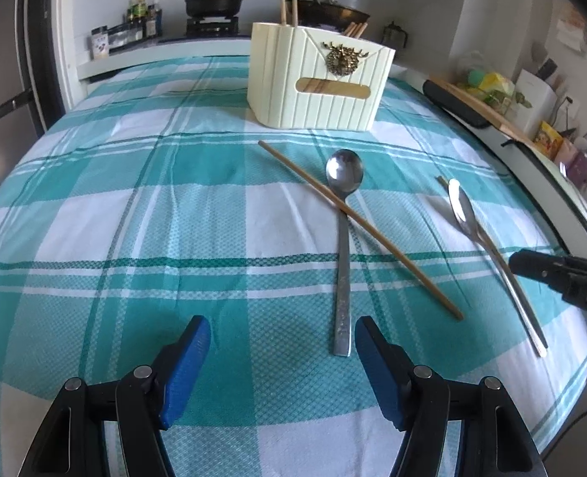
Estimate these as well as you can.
Q1. I need to know: is point column 99, row 293 over 4 in from the camera?
A1. Yes

Q2. Between point column 230, row 46 and point column 359, row 151, what's the distance?
A2. 21.9 in

Q3. How much larger is the depth of point column 462, row 136 than that of point column 124, row 390?
A3. 14.7 in

Q4. So how far away from us is point column 359, row 151 in this picture?
A4. 10.9 in

